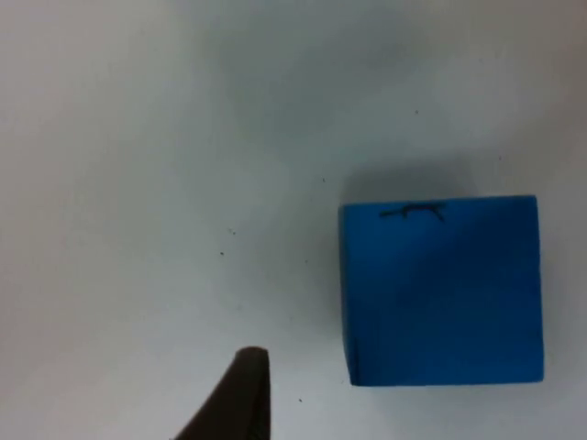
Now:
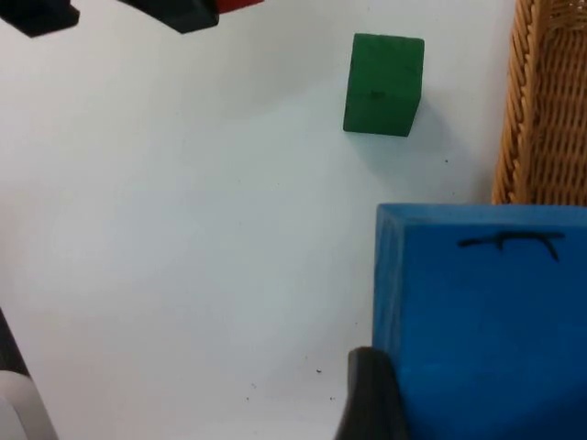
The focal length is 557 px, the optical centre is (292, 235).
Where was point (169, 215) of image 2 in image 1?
out of view
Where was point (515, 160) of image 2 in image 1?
out of view
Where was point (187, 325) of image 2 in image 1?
[89, 127]
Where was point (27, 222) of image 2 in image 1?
out of view
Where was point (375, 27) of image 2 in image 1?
out of view
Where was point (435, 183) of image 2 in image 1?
out of view
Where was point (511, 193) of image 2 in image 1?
out of view
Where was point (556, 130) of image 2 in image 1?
out of view
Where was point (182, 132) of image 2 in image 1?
out of view
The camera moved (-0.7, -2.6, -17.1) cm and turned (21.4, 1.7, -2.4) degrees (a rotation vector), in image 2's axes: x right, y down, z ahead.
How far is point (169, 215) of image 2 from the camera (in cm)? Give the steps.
In image 1: out of view, so can't triangulate
Estimated depth ≈ 39.1 cm
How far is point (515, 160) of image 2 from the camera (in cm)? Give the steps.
In image 1: out of view, so can't triangulate
Estimated depth ≈ 33.1 cm
